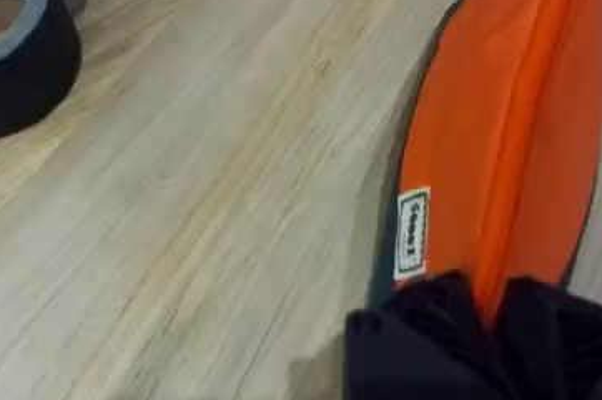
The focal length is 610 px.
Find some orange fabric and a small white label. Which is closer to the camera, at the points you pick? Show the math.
Orange fabric: at (501, 150), depth ≈ 20.2 cm
Small white label: at (413, 203), depth ≈ 22.9 cm
Comparison: 20.2 < 22.9
Answer: orange fabric
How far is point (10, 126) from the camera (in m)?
0.281
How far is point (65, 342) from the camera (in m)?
0.259
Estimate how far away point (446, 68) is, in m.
0.238
